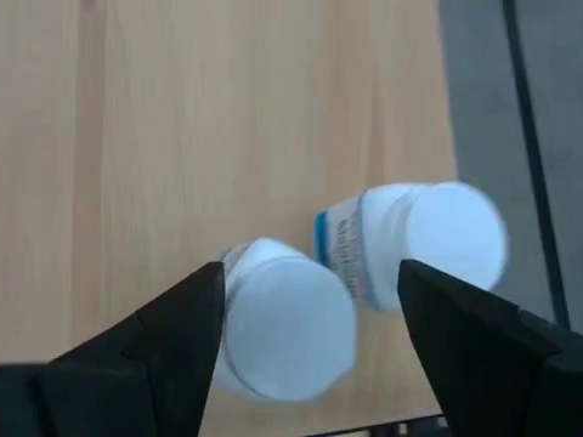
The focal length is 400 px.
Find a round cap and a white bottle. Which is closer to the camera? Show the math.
Round cap: at (453, 232), depth: about 12.8 cm
White bottle: at (287, 352), depth: about 8.8 cm
Depths: 8.8 < 12.8
Answer: white bottle
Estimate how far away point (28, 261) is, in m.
0.294
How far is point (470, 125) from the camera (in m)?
1.443
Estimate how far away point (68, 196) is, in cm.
30.9
